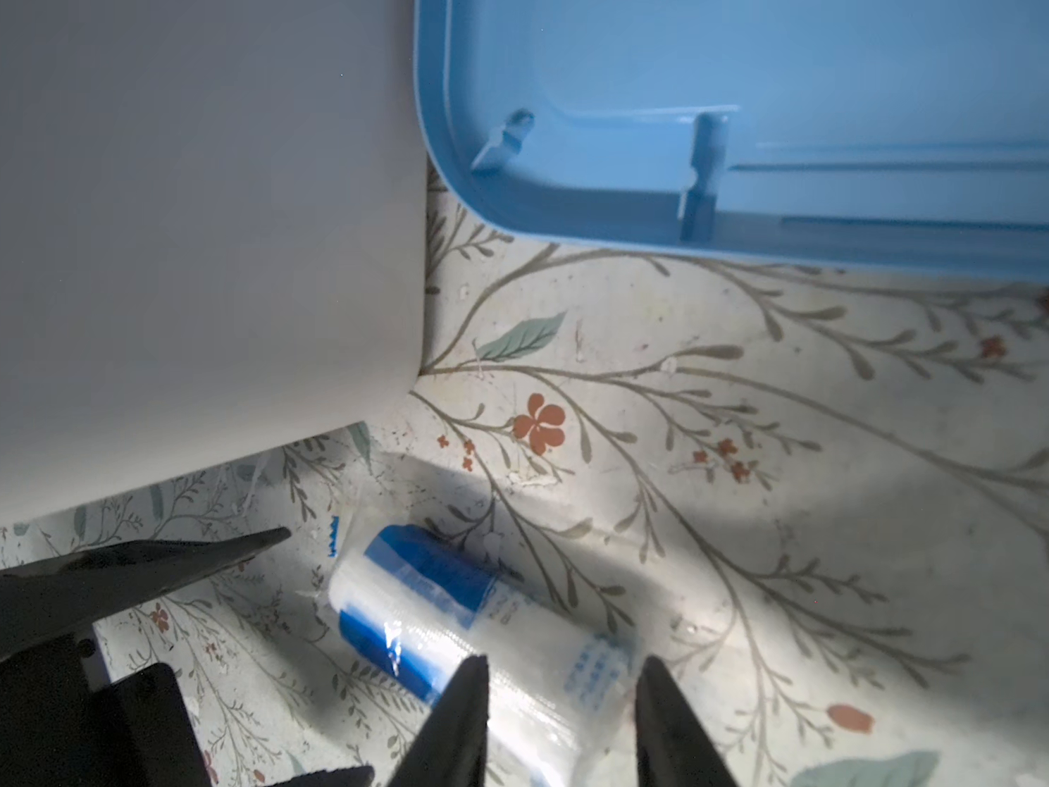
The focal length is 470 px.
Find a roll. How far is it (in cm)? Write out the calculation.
Location: (437, 608)
Endpoints: (332, 577), (611, 736)
Span in pixels = √((611 − 332)² + (736 − 577)²) = 321 px
Actual span ≈ 8.6 cm
Depth = focal length × actual span / span in pixels = 470 × 8.6 / 321 = 12.6 cm
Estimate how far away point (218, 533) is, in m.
0.21
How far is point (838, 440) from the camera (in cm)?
9.8
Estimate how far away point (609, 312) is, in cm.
11.7
